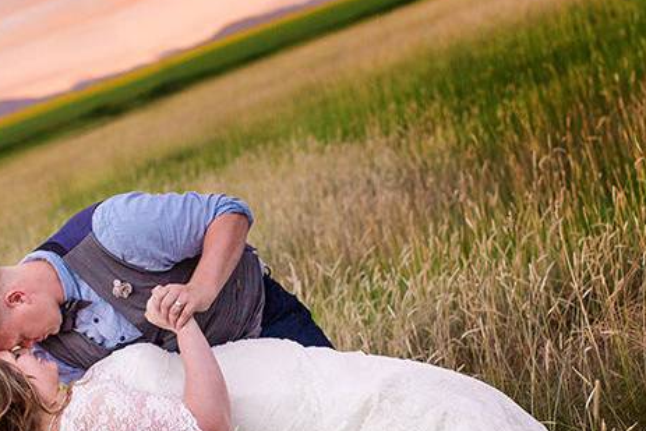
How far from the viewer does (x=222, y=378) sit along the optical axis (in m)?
2.73

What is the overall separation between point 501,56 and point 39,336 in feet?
29.3

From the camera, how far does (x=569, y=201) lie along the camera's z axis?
19.1 feet

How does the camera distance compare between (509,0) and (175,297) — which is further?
(509,0)

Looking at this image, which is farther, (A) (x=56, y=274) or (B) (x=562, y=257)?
(B) (x=562, y=257)

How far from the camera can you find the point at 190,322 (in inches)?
111

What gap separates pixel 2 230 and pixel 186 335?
11368 mm

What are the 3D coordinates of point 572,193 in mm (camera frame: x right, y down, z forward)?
(1321, -118, 5460)

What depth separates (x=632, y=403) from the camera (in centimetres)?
368

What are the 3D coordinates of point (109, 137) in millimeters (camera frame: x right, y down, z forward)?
(-5041, -1854, 24664)

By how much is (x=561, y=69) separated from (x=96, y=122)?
107ft

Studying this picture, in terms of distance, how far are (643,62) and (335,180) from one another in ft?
8.79

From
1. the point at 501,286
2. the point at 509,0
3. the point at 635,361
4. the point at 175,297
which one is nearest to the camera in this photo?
the point at 175,297

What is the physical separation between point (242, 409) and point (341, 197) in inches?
184

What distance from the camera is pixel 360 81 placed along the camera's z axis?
13978 mm

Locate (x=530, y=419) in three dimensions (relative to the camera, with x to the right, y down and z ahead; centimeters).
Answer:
(60, 59, 303)

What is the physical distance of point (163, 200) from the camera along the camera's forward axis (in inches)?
124

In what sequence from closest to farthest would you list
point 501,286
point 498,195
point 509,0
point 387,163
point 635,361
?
point 635,361 → point 501,286 → point 498,195 → point 387,163 → point 509,0

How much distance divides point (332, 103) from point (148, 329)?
1021 cm

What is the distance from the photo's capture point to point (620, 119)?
6.91 metres

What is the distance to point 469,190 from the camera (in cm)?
677

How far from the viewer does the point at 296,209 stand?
24.9 ft

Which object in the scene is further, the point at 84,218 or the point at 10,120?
the point at 10,120
